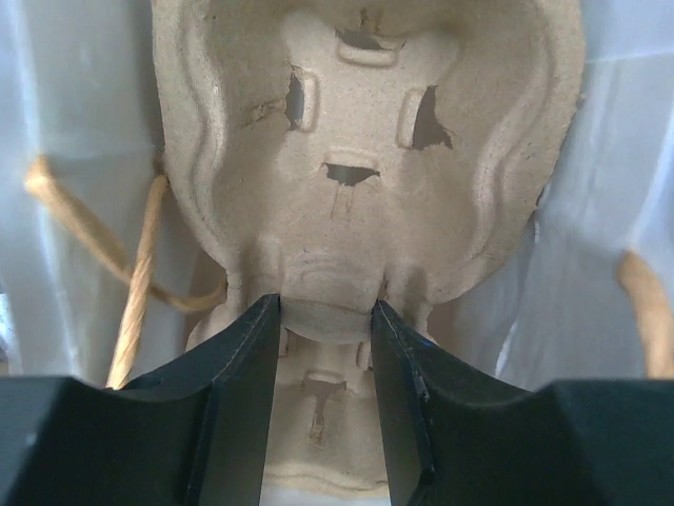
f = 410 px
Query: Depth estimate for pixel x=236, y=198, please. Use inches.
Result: About 5.3 inches.
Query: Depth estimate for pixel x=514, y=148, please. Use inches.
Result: About 4.2 inches.
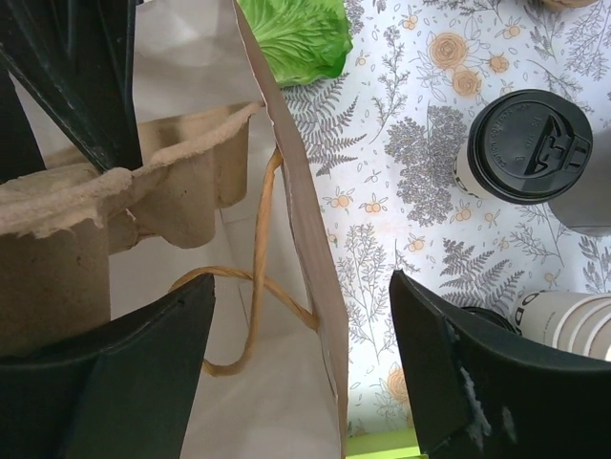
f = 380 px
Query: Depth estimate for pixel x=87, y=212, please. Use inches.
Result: About 4.2 inches.
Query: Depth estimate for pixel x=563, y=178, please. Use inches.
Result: About 11.0 inches.
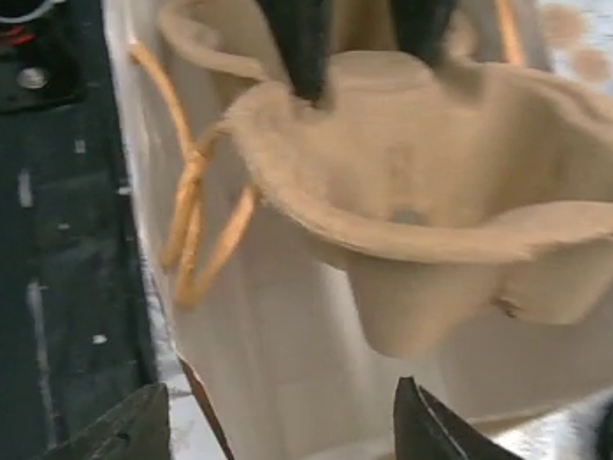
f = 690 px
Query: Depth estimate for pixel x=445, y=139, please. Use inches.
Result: About 8.3 inches.
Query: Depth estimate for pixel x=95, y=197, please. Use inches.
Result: About 19.9 inches.
